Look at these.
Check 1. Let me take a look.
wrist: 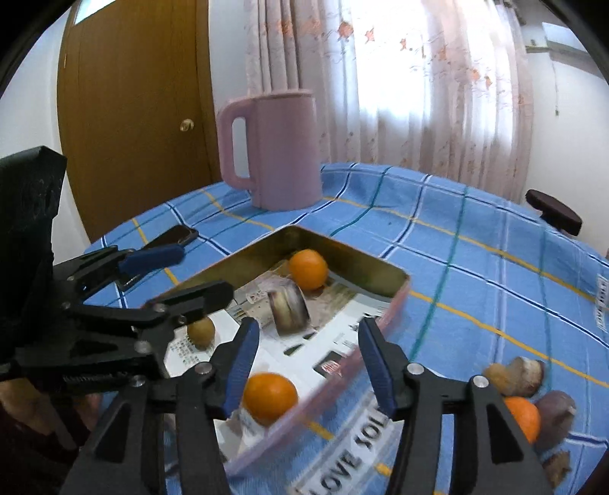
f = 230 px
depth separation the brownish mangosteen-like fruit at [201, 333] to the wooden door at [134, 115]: 0.461 metres.
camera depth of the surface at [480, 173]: 1.274 metres.
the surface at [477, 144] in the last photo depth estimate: 1.130 metres.
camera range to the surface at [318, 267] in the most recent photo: 0.223 metres.
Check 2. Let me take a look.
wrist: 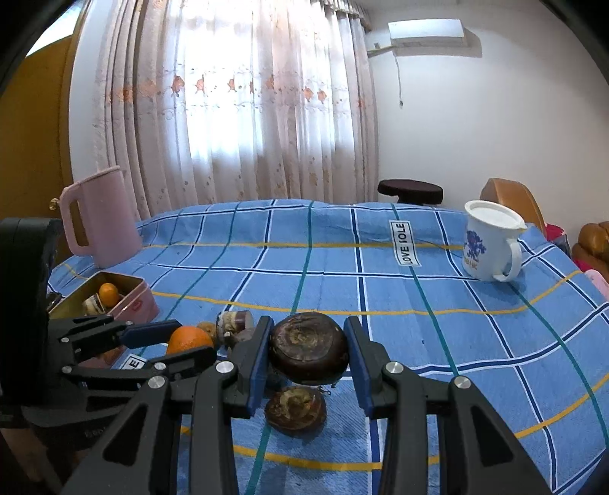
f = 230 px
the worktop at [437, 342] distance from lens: 0.186 metres.
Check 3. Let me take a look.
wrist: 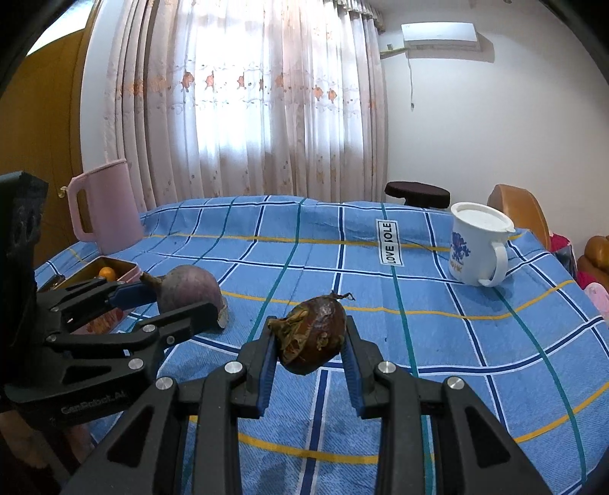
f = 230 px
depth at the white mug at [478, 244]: 0.237 metres.
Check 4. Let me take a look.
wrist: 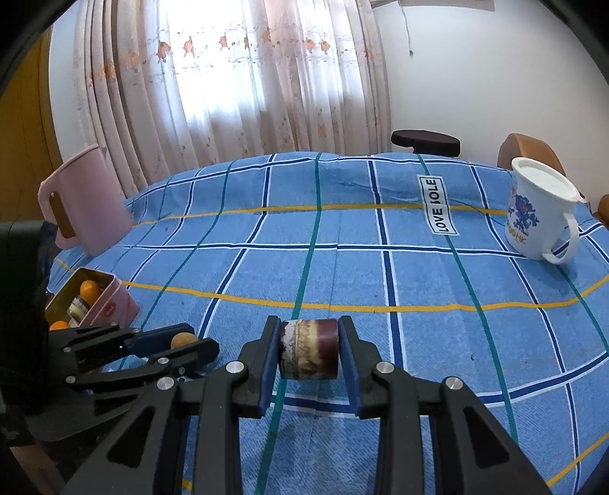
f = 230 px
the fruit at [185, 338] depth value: 0.146 metres.
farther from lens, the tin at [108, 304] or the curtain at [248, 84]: The curtain.
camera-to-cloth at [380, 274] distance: 0.200 metres.
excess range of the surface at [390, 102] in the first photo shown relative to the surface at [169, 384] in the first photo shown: 0.860 metres.
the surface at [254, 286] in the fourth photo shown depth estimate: 0.210 metres.
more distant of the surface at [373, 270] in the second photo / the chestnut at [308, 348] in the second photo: The surface at [373, 270] in the second photo.
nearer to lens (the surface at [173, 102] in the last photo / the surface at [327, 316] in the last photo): The surface at [327, 316] in the last photo.
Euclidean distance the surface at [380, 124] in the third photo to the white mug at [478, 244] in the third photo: 2.272 metres.
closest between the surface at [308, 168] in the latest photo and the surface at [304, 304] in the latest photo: The surface at [304, 304] in the latest photo.
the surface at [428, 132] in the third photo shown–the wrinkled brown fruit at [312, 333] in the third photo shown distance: 2.531 metres.
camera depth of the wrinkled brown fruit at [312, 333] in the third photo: 0.093 metres.
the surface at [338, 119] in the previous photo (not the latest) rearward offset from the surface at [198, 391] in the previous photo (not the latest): 1.599 metres.
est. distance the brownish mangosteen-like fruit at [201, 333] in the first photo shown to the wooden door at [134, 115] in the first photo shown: 1.052 metres.
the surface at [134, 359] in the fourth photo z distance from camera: 0.154 metres.
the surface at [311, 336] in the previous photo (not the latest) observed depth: 0.092 metres.
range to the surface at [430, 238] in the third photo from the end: 0.348 metres.
